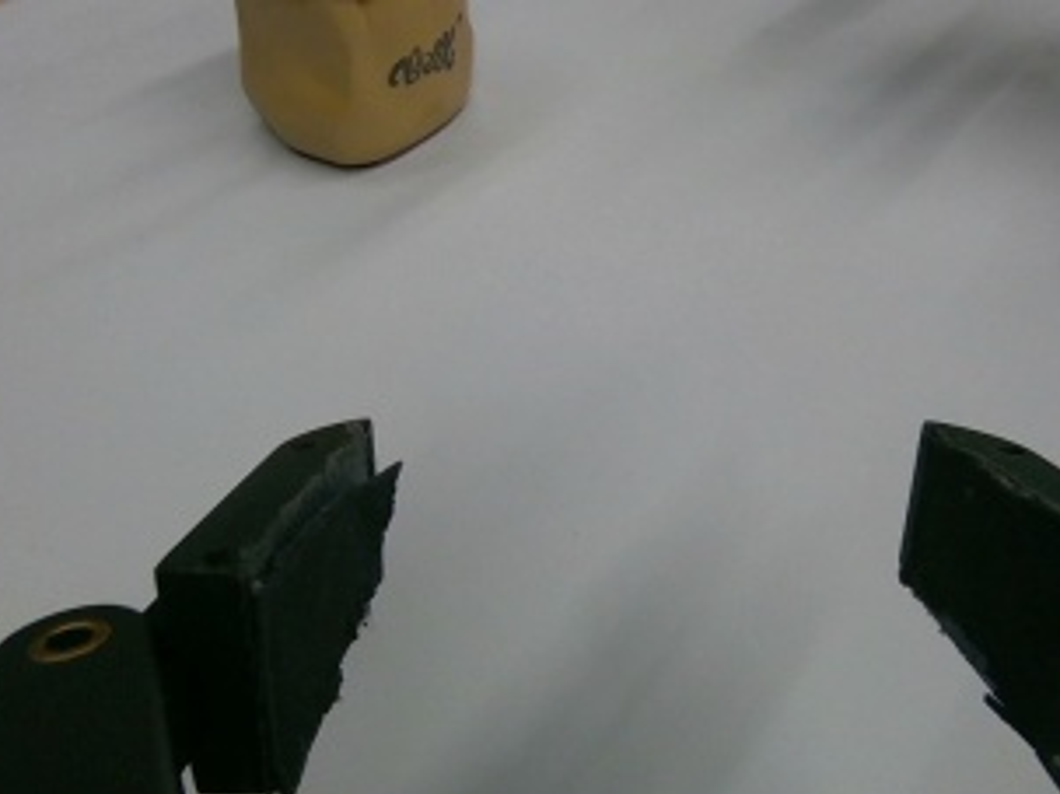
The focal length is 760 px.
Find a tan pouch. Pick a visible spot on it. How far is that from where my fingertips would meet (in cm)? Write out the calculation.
Where the fingertips would meet: at (642, 470), depth ≈ 11.4 cm
Tan pouch: at (358, 64), depth ≈ 24.3 cm
Forward = object depth - fingertip depth = 24.3 - 11.4 = 12.9 cm
Right of the fingertips ≈ -8.0 cm
Down from the fingertips ≈ -12.2 cm
Straight-line distance = √(forward² + right² + down²) = √(12.9² + (-8.0)² + (-12.2)²) = 19.5 cm
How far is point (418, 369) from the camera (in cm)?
22.6
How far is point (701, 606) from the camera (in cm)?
19.0
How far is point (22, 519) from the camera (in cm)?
18.9
